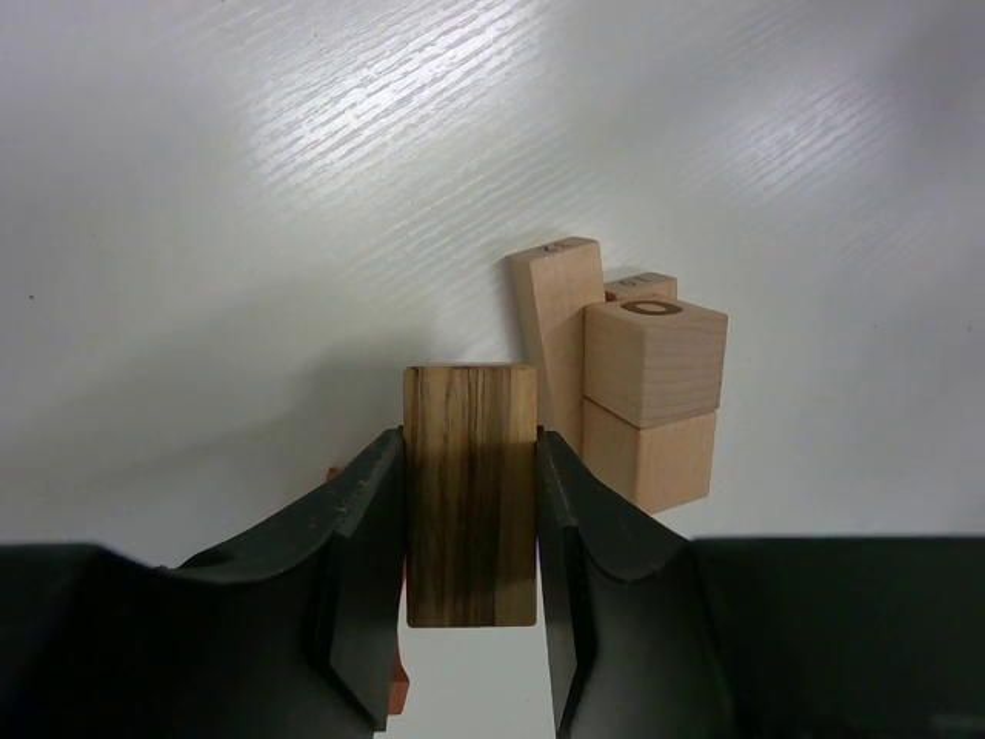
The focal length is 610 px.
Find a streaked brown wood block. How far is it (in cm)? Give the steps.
Location: (470, 416)
Opposite edges: (470, 367), (470, 625)
Span in the image = 625 - 367 = 258 px
Real span ≈ 5.8 cm
Depth = focal length * real span / span in the image = 610 * 5.8 / 258 = 13.7 cm
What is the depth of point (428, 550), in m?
0.132
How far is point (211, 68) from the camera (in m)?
0.137
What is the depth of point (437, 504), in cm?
13.1
